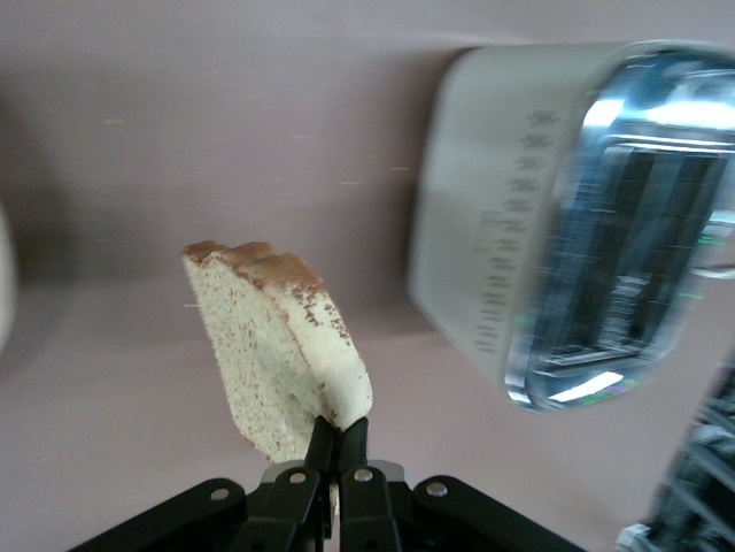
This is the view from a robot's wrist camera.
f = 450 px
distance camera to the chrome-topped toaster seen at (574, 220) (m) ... 0.26
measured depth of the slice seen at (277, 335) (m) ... 0.15
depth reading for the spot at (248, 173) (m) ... 0.35
